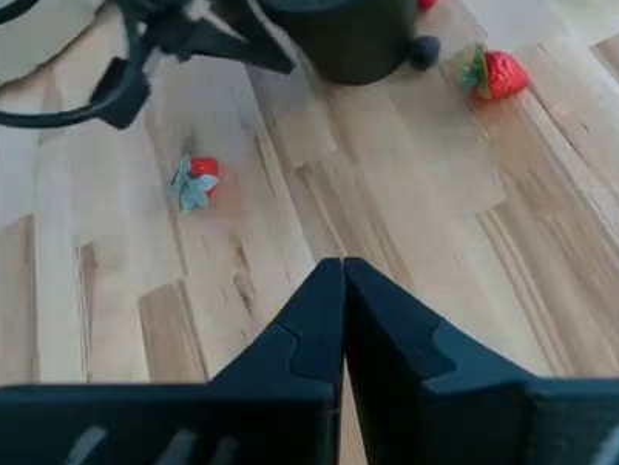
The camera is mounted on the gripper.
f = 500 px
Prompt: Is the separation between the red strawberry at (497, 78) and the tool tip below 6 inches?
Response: No.

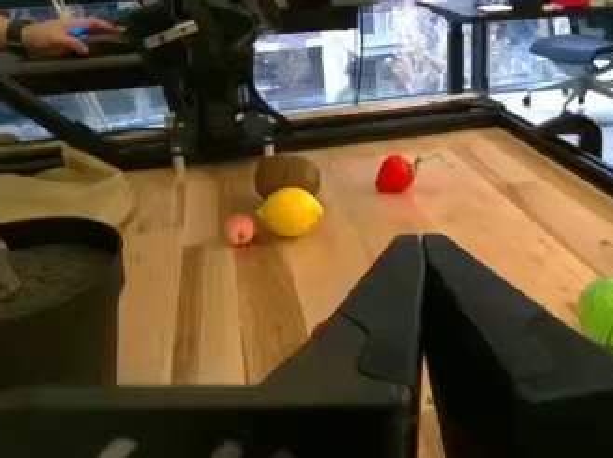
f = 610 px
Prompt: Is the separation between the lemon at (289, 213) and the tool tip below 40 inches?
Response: Yes.

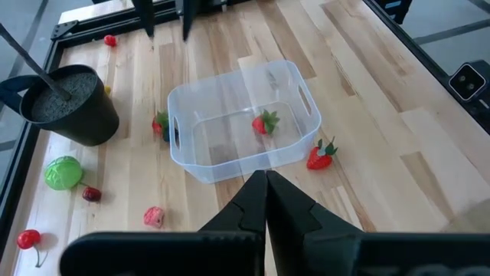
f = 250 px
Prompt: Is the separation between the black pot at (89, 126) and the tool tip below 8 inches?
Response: No.

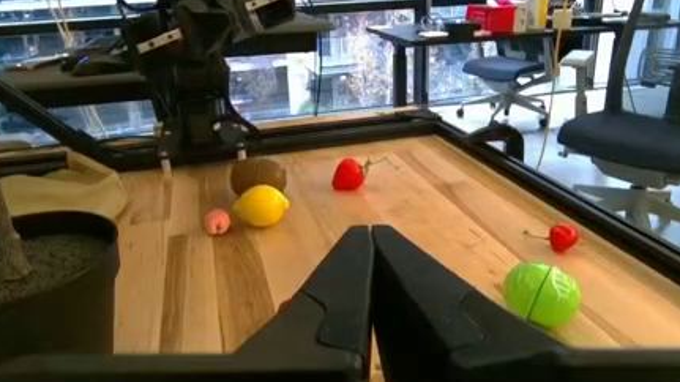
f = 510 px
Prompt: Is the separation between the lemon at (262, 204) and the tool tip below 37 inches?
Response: Yes.

